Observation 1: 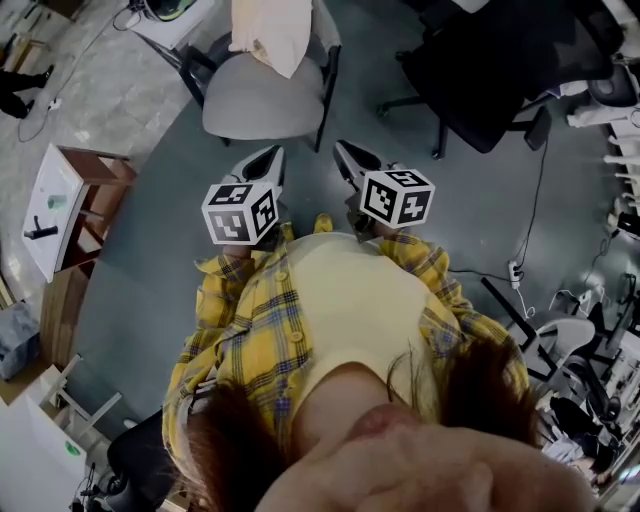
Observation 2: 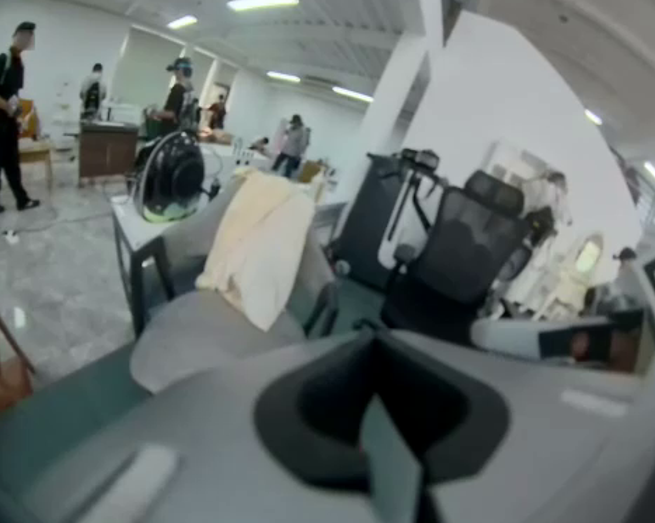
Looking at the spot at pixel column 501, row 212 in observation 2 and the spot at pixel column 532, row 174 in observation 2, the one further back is the spot at pixel column 532, row 174 in observation 2.
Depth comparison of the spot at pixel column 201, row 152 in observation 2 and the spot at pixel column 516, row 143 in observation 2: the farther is the spot at pixel column 516, row 143 in observation 2.
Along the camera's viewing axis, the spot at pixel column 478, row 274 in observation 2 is 0.96 meters out.
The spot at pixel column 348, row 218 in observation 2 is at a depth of 1.63 meters.
